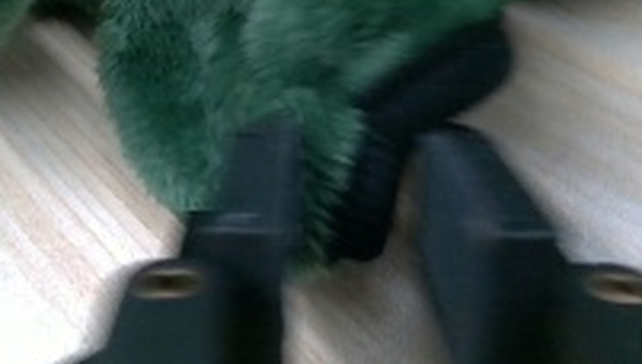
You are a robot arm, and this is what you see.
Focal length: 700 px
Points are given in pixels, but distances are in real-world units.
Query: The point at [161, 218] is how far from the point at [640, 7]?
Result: Approx. 9.9 cm
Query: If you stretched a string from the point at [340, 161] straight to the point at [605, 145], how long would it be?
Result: Approx. 5.7 cm
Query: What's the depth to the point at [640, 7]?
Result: Approx. 13.4 cm
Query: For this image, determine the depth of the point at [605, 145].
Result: Approx. 12.3 cm
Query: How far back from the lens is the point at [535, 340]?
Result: Approx. 7.5 cm
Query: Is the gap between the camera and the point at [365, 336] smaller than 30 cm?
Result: Yes
